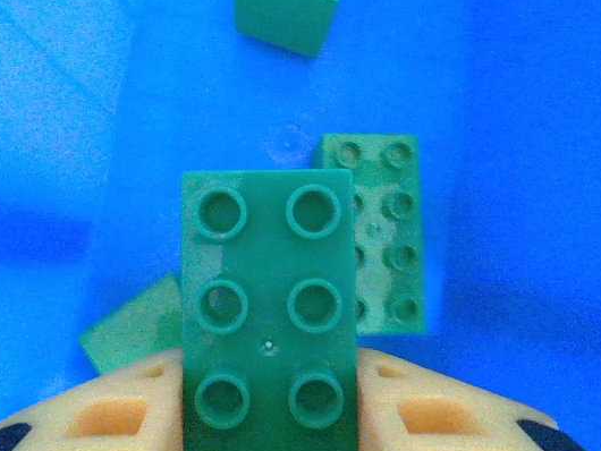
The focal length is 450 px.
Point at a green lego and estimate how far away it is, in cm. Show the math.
Location: (269, 321)
Endpoints: (184, 325), (355, 323)
Size in the image = √((355 - 184)² + (325 - 323)²) = 171 px
Physical size ≈ 3.0 cm
Distance = focal length · physical size / size in the image = 450 · 3.0 / 171 = 7.9 cm
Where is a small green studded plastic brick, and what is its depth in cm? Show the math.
Location: (382, 162)
Endpoints: (366, 135), (375, 333)
Size in the image = √((375 - 366)² + (333 - 135)²) = 198 px
Physical size ≈ 6.2 cm
Distance = focal length · physical size / size in the image = 450 · 6.2 / 198 = 14.1 cm
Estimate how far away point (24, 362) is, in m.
0.119
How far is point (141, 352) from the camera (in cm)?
12.1
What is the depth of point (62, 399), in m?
0.069
